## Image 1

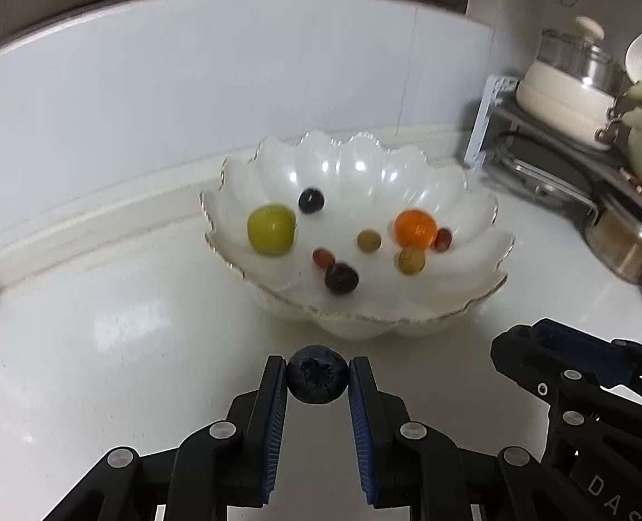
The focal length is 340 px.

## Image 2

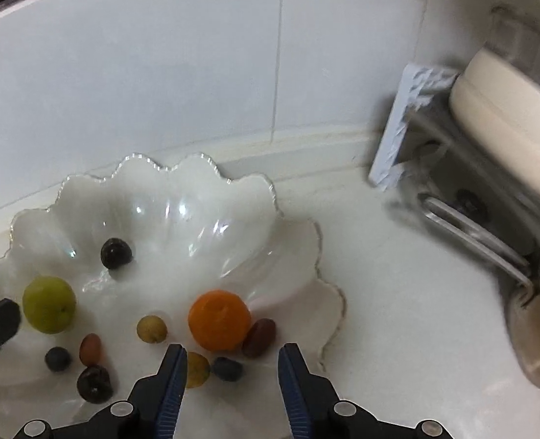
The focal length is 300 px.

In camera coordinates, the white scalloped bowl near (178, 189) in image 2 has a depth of 26.5 centimetres.
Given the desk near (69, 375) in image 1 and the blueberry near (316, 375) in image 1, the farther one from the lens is the desk.
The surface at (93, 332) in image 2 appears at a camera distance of 20.6 centimetres.
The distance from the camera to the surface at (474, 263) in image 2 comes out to 30.9 centimetres.
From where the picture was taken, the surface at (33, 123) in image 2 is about 19.5 centimetres away.
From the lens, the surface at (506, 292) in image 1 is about 32.7 centimetres away.
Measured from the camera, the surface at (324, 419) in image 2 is 6.8 centimetres away.
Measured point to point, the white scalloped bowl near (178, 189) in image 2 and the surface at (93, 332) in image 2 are 14.7 centimetres apart.
